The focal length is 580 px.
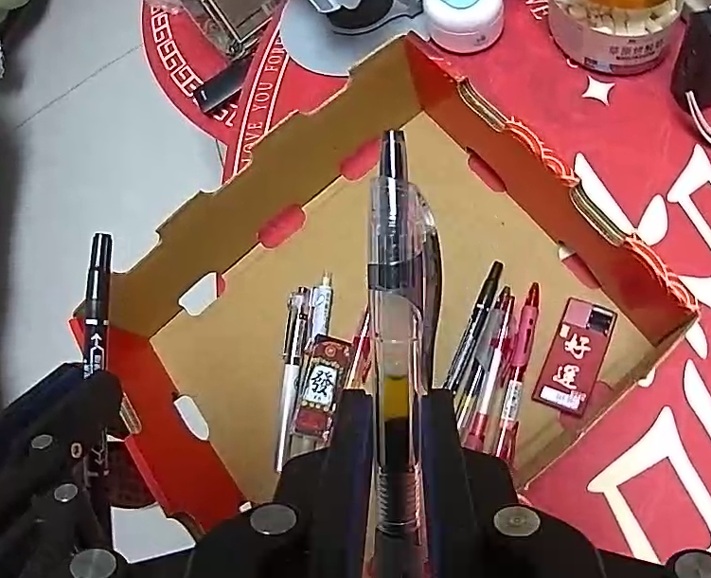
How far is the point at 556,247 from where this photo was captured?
1.213ft

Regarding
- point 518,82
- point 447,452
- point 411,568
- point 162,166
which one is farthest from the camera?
point 162,166

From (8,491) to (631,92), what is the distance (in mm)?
442

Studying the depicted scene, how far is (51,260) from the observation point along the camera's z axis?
1068mm

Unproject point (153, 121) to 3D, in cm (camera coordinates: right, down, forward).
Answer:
(-41.1, -33.1, 109.6)

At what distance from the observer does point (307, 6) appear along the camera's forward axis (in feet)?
1.590

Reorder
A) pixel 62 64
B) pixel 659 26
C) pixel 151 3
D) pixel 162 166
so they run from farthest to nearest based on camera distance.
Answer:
pixel 62 64 > pixel 162 166 > pixel 151 3 > pixel 659 26

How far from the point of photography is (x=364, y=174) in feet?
1.386

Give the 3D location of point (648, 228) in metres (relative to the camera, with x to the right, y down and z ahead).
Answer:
(0.197, -0.039, 0.357)

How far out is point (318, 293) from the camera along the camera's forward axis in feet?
1.302

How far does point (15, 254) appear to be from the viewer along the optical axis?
109.6 centimetres

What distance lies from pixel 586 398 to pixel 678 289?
0.323ft

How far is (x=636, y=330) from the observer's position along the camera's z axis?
0.340 metres

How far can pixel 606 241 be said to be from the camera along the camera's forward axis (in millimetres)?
292

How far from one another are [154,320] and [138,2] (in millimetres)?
1140

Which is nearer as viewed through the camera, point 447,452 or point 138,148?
point 447,452

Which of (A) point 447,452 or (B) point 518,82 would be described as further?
(B) point 518,82

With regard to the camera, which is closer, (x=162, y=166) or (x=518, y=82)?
(x=518, y=82)

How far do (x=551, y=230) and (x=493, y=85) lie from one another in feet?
0.433

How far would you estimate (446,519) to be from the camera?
80 millimetres

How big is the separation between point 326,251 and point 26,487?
0.299 metres

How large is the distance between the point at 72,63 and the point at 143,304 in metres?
1.135

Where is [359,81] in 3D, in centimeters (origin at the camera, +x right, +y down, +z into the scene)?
(0.1, -13.2, 35.7)
